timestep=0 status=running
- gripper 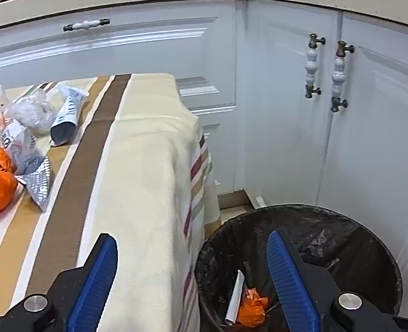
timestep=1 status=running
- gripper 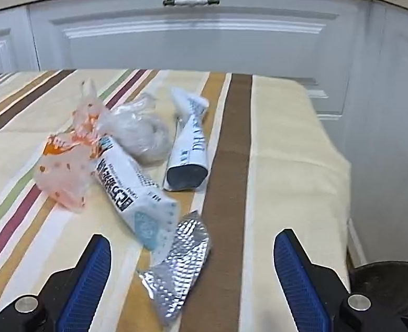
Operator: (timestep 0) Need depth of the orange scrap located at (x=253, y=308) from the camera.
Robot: 42.9 cm.
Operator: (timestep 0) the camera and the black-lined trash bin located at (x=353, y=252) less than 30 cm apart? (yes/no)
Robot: no
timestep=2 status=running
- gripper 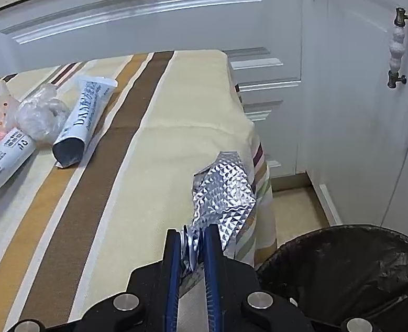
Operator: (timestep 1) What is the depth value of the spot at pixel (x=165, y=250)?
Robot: Its depth is about 16.9 cm.
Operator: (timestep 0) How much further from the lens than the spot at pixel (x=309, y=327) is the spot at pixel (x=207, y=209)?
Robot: Something like 35.6 cm.
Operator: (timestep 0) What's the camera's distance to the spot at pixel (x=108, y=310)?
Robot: 14.8 cm or so.
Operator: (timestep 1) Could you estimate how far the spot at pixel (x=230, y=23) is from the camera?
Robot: It's roughly 64.9 cm from the lens.
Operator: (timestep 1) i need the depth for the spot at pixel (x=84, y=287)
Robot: Maybe 8.9 cm.
